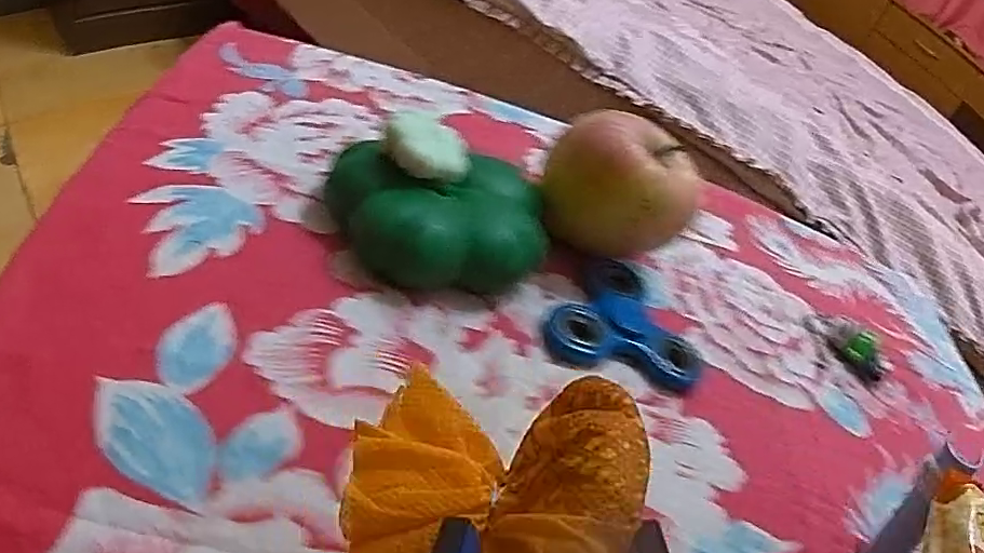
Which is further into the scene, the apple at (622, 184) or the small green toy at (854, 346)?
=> The small green toy.
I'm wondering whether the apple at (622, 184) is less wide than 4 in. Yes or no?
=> Yes.
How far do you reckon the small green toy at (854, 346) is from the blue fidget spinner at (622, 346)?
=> 16.5 cm.
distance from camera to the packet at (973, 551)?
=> 17.2 cm.
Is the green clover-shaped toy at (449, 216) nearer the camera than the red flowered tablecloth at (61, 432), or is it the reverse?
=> The red flowered tablecloth.
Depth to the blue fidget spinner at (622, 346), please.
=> 26.9 cm.
